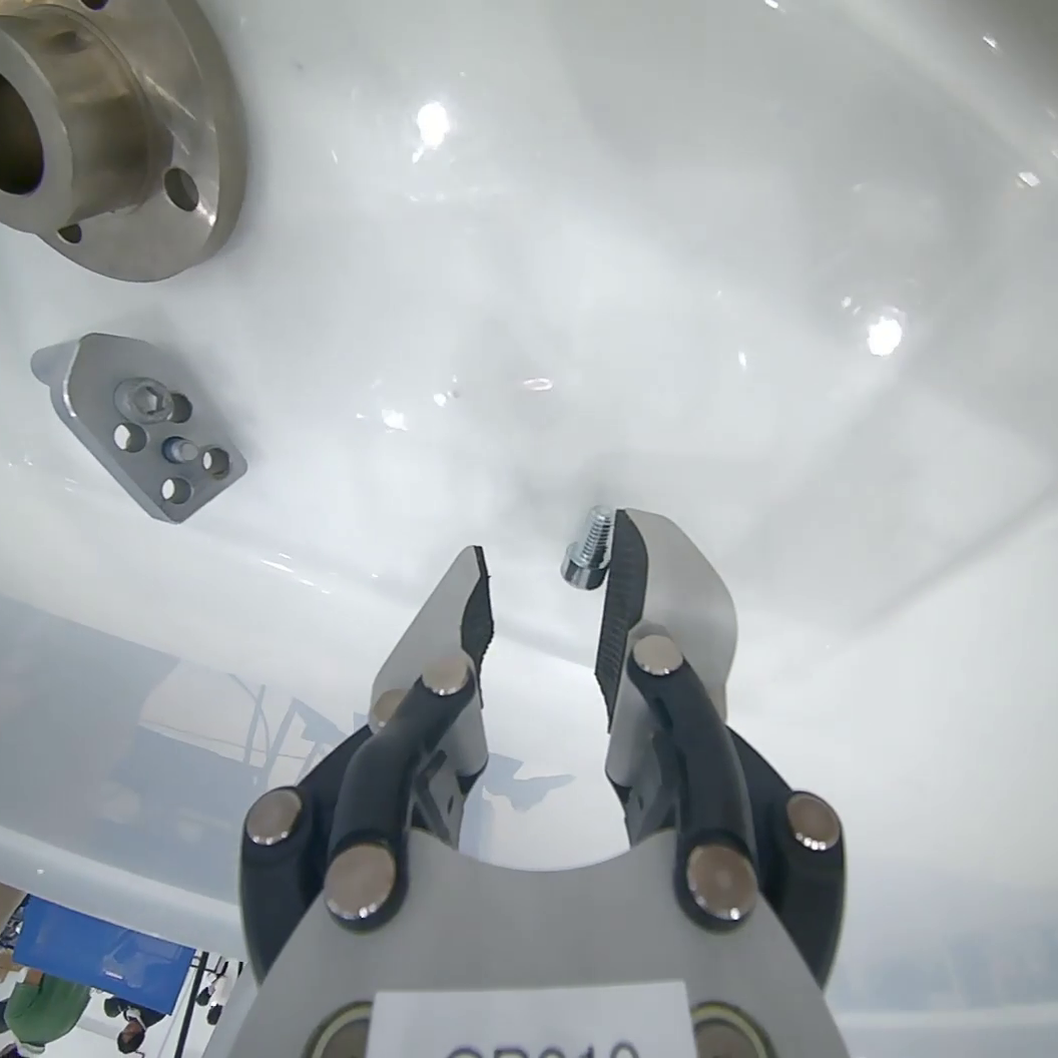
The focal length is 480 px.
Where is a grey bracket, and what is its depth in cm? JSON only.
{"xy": [121, 398], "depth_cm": 10.8}
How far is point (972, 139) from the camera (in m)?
0.068
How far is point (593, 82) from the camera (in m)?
0.072
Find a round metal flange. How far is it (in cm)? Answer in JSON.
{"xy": [90, 122], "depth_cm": 6.5}
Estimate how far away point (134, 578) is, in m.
0.193
